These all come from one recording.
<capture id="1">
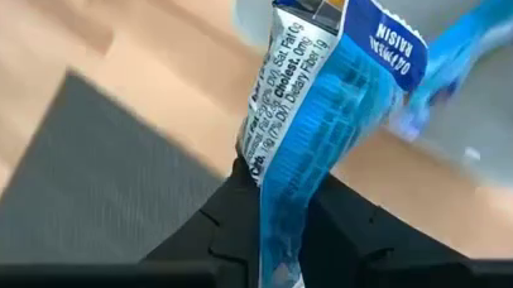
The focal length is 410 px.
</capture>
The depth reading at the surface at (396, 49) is 3.2in.
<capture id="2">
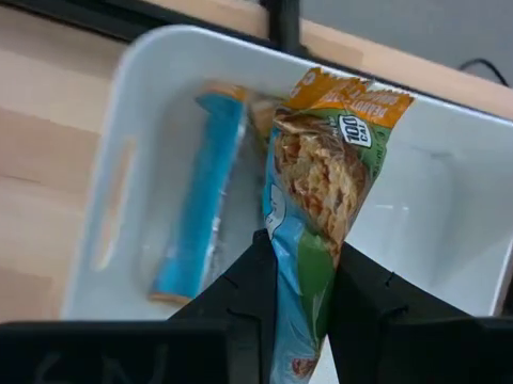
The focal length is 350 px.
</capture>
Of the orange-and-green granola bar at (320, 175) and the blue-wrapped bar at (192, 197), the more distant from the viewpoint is the blue-wrapped bar.
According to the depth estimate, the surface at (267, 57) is 5.1in from the camera.
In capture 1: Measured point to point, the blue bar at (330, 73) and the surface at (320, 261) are 1.5in apart.
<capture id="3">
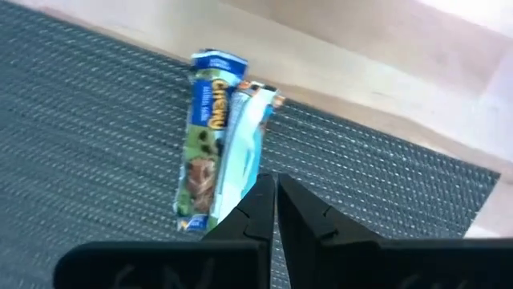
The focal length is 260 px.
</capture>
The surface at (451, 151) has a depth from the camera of 7.6in.
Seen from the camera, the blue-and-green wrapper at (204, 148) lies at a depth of 7.1in.
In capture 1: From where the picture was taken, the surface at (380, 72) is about 3.1in away.
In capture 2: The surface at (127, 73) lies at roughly 4.8in from the camera.
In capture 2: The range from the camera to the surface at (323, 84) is 3.8in.
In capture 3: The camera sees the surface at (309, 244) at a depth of 2.6in.
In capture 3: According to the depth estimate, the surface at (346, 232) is 2.4in from the camera.
